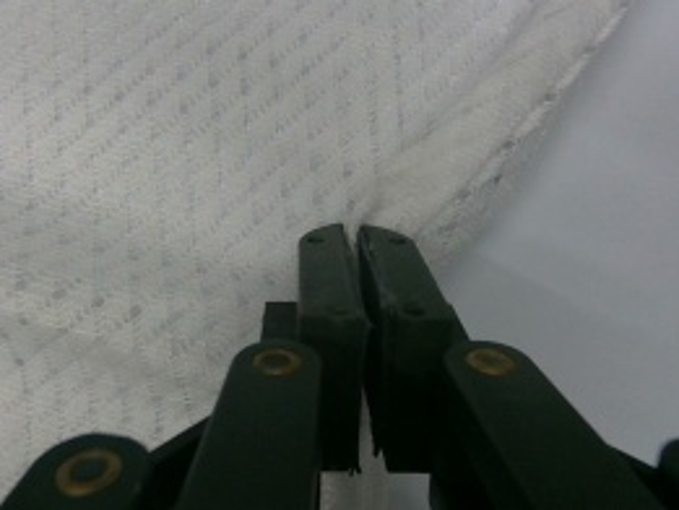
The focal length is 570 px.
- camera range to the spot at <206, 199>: 13.1 cm
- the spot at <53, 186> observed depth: 13.5 cm
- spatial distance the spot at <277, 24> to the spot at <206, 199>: 5.0 cm
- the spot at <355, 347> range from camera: 7.8 cm
